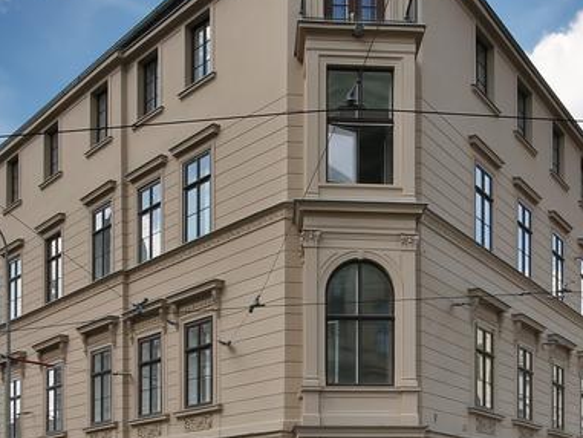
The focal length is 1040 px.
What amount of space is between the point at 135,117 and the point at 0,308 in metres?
10.8

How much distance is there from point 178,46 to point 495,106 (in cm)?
808

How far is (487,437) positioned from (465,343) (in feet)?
8.82

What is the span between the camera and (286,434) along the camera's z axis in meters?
20.3

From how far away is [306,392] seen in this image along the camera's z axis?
66.7 feet

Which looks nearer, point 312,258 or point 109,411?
point 312,258

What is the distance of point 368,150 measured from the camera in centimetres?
2185

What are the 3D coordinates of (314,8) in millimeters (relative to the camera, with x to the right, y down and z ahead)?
(493, -4405, 22244)

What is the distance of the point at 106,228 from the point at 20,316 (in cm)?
638

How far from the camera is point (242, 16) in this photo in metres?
23.6

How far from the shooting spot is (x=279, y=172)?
21758 millimetres

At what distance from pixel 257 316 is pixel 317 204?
269 centimetres

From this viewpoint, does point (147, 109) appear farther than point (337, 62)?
Yes

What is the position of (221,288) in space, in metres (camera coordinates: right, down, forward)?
(-1.55, 1.54, 22.90)

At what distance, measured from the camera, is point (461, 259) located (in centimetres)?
2379

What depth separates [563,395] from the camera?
31.2 m

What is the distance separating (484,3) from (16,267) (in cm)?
1732

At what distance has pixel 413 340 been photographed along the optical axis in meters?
20.7

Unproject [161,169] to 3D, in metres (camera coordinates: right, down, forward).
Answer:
(-3.20, -1.21, 25.86)

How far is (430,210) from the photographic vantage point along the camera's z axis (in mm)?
21979

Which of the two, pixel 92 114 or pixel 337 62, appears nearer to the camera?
pixel 337 62
